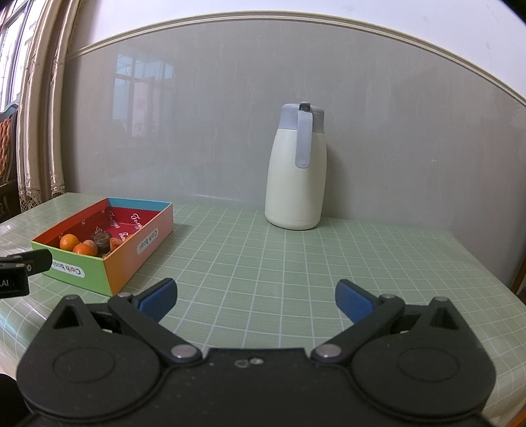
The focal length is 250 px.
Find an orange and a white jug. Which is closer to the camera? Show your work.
Orange: at (68, 242), depth: about 31.8 cm
White jug: at (298, 156), depth: about 43.0 cm
Depths: 31.8 < 43.0
Closer: orange
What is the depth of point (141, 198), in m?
0.715
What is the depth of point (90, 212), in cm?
41.7
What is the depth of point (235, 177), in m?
0.648
